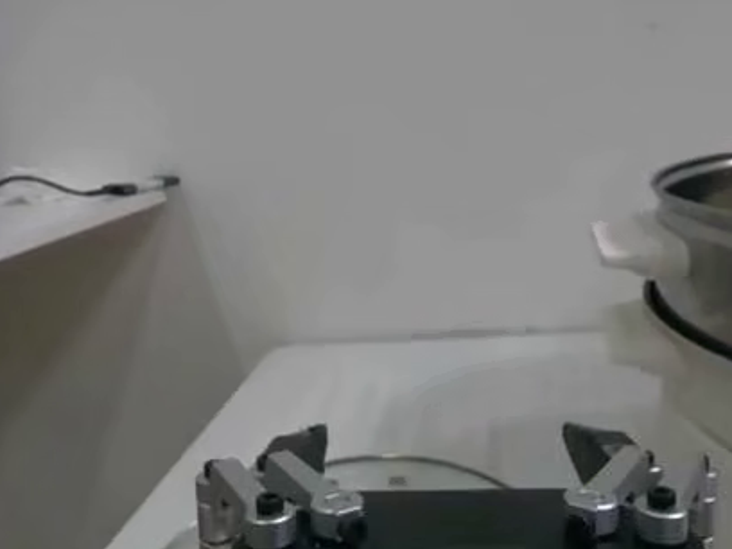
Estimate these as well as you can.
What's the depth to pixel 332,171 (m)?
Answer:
Roughly 0.684 meters from the viewpoint.
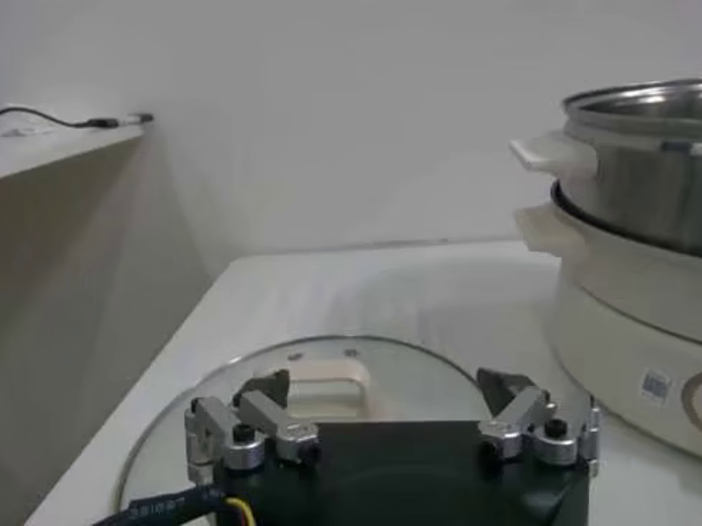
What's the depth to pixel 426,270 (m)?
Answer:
Roughly 0.619 meters from the viewpoint.
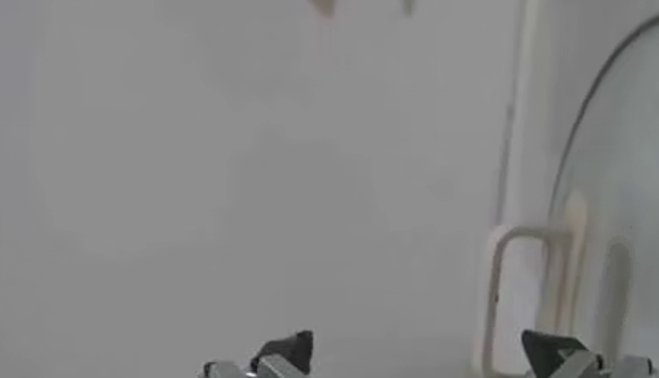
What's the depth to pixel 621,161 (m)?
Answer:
Roughly 0.268 meters from the viewpoint.
